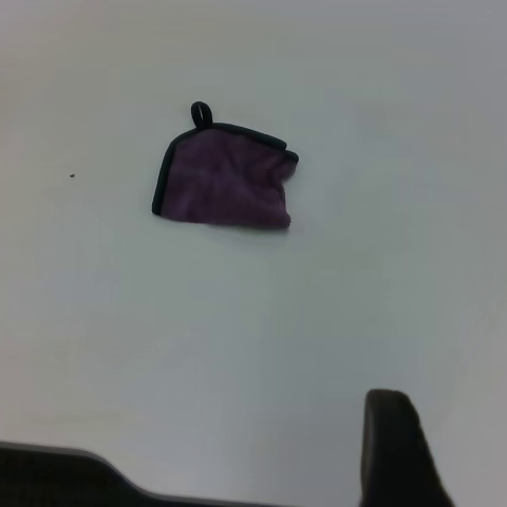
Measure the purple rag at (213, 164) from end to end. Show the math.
Real size ≈ 11.5 cm
Edge pixels: (164, 158), (290, 175)
Size in pixels = sqrt((290 - 164)^2 + (175 - 158)^2) = 127 px
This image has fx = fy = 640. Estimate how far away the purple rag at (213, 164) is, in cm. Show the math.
Distance from the camera = focal length * real size / size in pixels = 640 * 11.5 / 127 = 58.0 cm
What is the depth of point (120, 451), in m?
0.453
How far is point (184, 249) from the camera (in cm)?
54.4
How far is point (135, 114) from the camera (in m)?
0.623
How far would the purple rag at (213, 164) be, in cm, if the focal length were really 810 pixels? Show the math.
Distance from the camera = focal length * real size / size in pixels = 810 * 11.5 / 127 = 73.3 cm
